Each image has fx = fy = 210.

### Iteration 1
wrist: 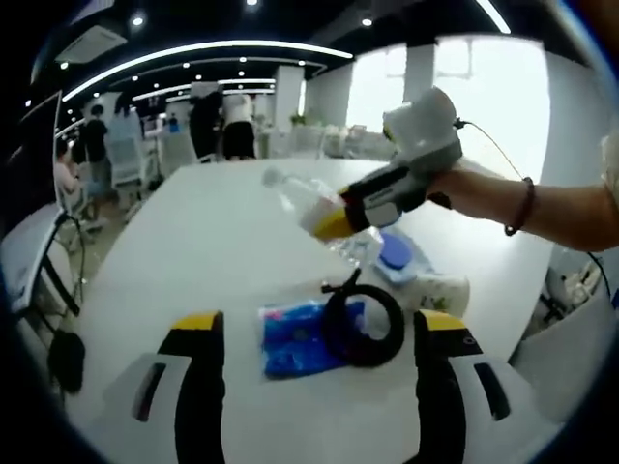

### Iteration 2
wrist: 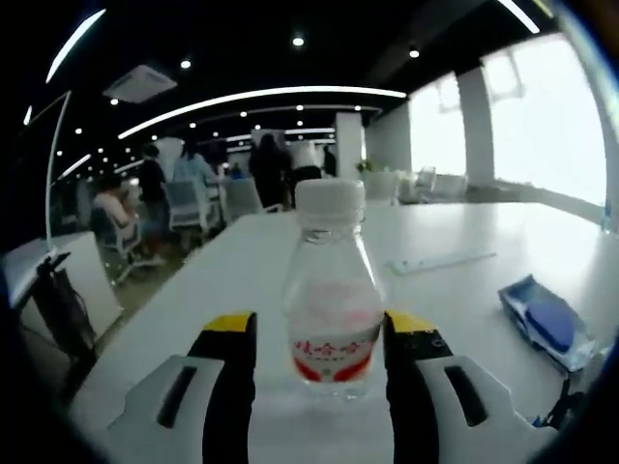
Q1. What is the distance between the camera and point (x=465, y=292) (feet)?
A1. 0.8 ft

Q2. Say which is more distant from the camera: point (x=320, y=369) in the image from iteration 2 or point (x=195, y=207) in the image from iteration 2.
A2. Point (x=195, y=207) in the image from iteration 2

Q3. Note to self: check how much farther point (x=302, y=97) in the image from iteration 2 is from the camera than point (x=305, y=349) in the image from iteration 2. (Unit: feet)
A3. 13.5 ft

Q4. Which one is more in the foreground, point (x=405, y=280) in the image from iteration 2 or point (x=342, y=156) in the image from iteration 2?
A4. Point (x=405, y=280) in the image from iteration 2

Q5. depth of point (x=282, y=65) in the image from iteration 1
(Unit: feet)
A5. 13.7 ft

